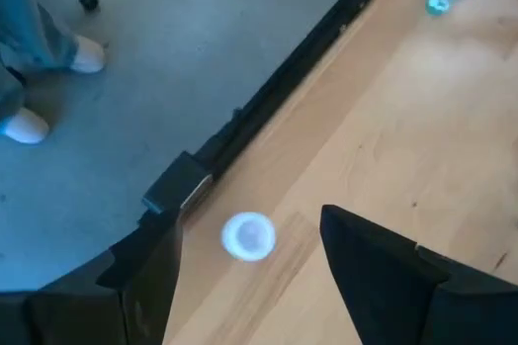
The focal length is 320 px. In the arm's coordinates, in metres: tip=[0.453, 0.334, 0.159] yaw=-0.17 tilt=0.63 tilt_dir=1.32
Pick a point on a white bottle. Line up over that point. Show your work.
White bottle: pixel (248, 235)
Where the gripper would land: (234, 238)
Gap right in the picture ~ 0.009 m
Gap up in the picture ~ 0.002 m
Picture right, in the arm's axes = (cos(yaw), sin(yaw)) = (cos(-0.17), sin(-0.17)) = (0.986, -0.169)
Picture up, in the arm's axes = (-sin(yaw), cos(yaw)) = (0.169, 0.986)
Move = gap right * picture right + gap up * picture up = 0.009 * (0.986, -0.169) + 0.002 * (0.169, 0.986) = (0.009, 0.000) m
Target = tip + move = (0.453, 0.334) + (0.009, 0.000) = (0.462, 0.334) m
Distance to move = sqrt(0.009**2 + 0.000**2) = 0.009 m
Already lined up (within 0.02 m)? 0.009 < 0.02, so yes
